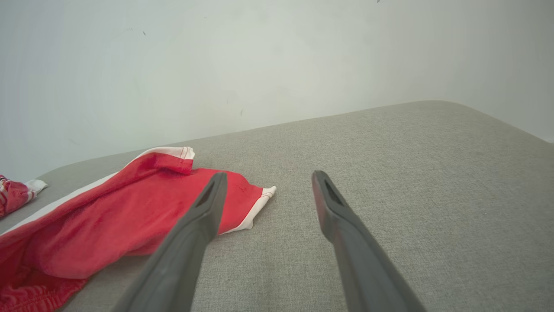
| range to point [407, 151] | 11.2 in |
| nearer item, point [276, 127] vs point [118, 243] | point [118, 243] |
| point [276, 127] ↔ point [407, 151] distance | 9.6 in |
| point [45, 25] vs point [384, 236] farther | point [45, 25] |
